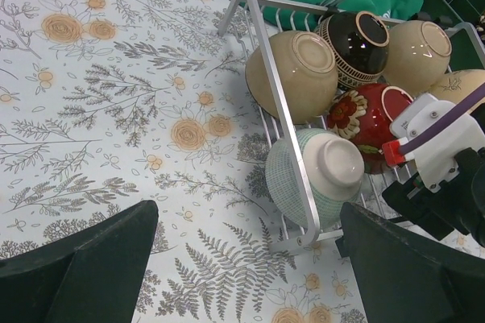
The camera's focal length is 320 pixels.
The approach-axis offset between the TCP and the red bowl at 362,114 is 7 in.
From the fingertips, the distance to the beige bowl at 304,58 comes to 9 in.
With the gripper as reference, the red bowl at 362,114 sits to the right.
